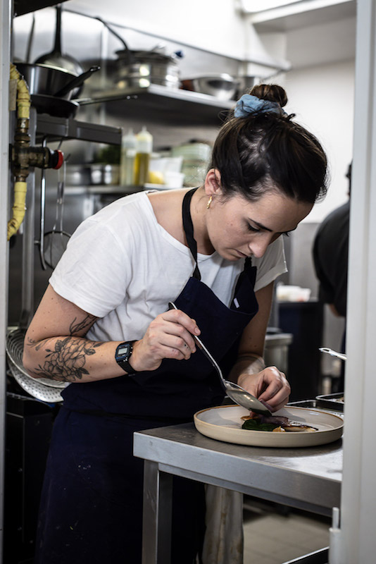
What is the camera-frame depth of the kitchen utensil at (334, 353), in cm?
142.8
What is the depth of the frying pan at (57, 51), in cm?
274.6
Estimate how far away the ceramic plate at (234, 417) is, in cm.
115.0
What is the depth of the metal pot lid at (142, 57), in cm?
331.4
